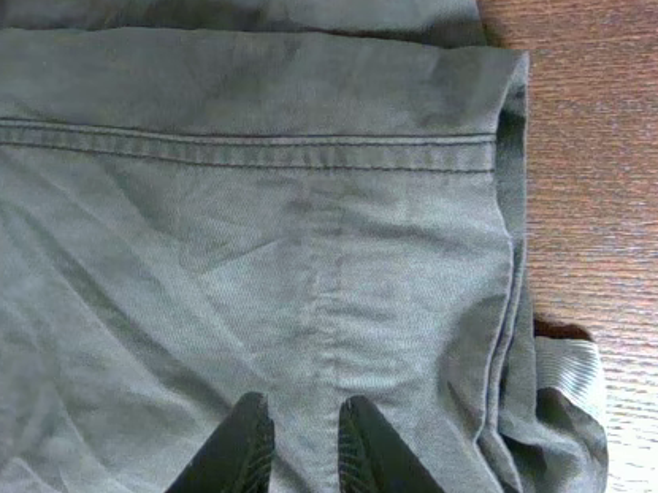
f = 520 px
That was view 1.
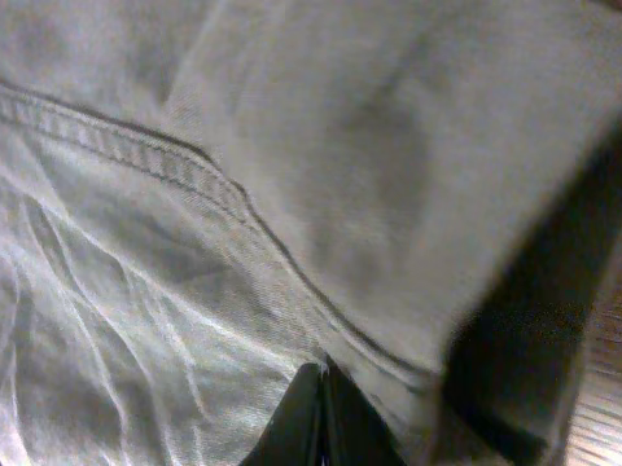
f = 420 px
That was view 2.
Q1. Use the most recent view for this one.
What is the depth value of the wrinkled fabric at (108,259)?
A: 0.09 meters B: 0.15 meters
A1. B: 0.15 meters

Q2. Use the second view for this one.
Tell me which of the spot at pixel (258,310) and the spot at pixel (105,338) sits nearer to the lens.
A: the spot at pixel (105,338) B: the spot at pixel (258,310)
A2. B: the spot at pixel (258,310)

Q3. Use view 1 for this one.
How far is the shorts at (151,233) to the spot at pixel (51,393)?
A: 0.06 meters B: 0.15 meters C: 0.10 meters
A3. C: 0.10 meters

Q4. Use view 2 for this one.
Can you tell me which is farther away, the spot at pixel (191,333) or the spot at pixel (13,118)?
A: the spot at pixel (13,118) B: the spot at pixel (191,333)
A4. A: the spot at pixel (13,118)

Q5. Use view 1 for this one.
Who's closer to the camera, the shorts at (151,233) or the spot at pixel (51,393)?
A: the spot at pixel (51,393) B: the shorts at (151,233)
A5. B: the shorts at (151,233)

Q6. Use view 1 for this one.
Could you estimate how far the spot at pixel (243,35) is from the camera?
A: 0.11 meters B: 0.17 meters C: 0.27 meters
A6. B: 0.17 meters

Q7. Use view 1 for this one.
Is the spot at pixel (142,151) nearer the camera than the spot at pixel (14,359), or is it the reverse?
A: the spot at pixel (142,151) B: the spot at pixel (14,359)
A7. A: the spot at pixel (142,151)

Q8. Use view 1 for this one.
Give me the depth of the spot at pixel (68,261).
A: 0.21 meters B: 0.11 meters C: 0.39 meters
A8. A: 0.21 meters

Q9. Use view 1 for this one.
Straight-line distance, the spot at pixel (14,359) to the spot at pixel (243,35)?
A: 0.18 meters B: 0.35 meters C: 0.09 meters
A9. A: 0.18 meters

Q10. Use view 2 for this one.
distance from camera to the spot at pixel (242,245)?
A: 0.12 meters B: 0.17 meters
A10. A: 0.12 meters

